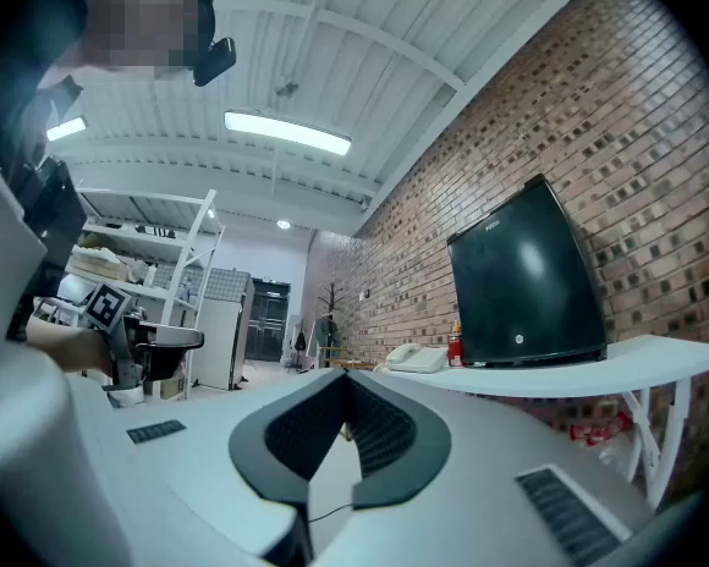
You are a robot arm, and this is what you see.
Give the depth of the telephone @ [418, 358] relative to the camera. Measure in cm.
59.4 cm, roughly.
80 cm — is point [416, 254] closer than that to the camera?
no
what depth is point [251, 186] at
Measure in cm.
Maybe 213.0 cm.
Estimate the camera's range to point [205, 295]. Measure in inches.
Roughly 91.4 in from the viewpoint.
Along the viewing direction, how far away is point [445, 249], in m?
Its depth is about 1.154 m.
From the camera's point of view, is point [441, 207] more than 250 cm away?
no
